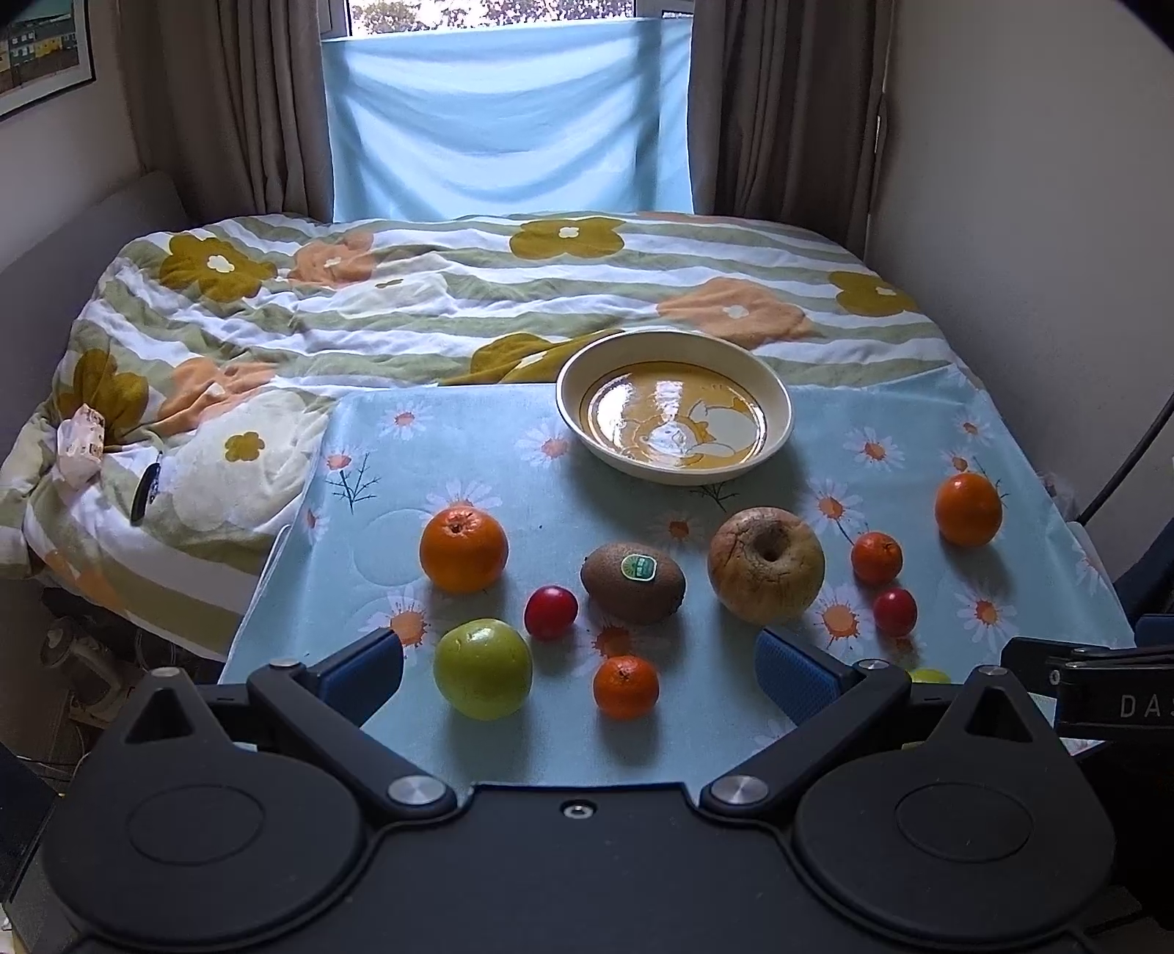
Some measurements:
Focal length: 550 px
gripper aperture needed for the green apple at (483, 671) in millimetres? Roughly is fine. 52 millimetres
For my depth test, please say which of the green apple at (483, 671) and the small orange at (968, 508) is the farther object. The small orange
